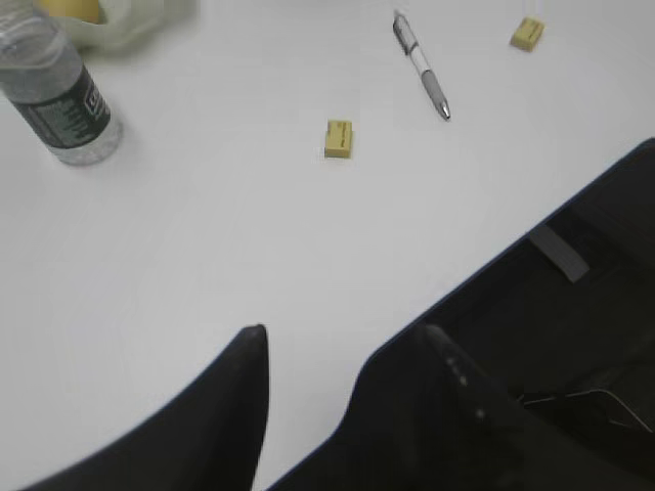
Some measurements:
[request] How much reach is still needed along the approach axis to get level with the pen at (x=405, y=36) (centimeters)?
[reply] 43.0 centimeters
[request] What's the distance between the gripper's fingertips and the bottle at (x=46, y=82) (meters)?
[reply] 0.332 meters
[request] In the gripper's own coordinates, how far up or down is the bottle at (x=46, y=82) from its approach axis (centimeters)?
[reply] up 4.1 centimeters
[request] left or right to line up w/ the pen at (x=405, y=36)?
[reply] right
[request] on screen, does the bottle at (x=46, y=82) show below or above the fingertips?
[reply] above
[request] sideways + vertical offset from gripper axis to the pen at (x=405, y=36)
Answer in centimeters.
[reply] right 7.1 centimeters, up 7.0 centimeters
